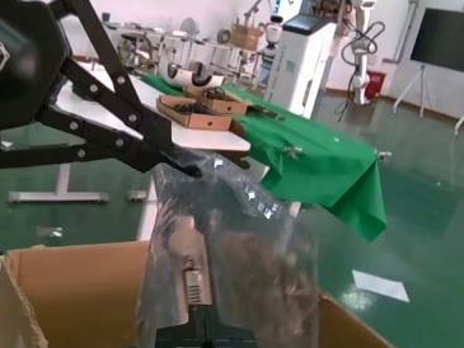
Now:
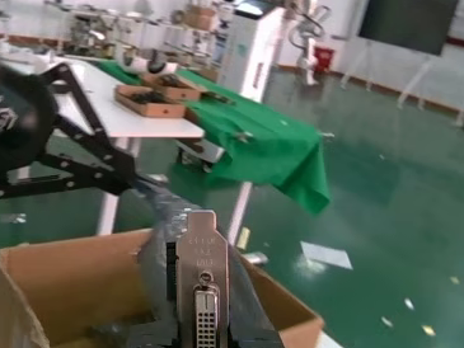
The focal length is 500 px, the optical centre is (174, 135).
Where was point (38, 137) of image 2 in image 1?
[39, 87]
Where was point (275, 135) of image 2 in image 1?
[327, 151]
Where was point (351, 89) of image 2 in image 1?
[403, 114]
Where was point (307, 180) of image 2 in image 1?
[361, 203]
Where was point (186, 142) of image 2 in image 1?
[231, 157]
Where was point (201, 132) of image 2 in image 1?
[248, 146]
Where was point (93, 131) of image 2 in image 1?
[115, 84]
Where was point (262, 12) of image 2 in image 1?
[313, 26]
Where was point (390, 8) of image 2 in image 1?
[446, 30]
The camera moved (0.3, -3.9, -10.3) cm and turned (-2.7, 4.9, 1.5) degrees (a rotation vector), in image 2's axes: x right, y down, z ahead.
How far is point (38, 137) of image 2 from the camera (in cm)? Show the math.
Same point in image 1: (39, 87)
Lens distortion: small
Corrected for the turn = (39, 87) rotated by (2.7, -4.9, -1.5) degrees = (-11, 66)
Parallax in y = 66 - 137 = -71 px
Pixels from centre = 66 - 135 = -69 px
Depth = (focal length * move down - pixels from centre * move ahead) / parallax = (500 * (-3.9) - (-69) * (-10.3)) / (-71) = (-1950 - 710.7) / (-71) = -2660.7 / (-71) = 37.5 cm
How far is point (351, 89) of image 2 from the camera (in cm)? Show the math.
Same point in image 1: (403, 114)
Lens distortion: small
Corrected for the turn = (403, 114) rotated by (2.7, -4.9, -1.5) degrees = (353, 86)
Parallax in y = 86 - 89 = -3 px, too small to triangulate
Depth by eye: about 783.0 cm
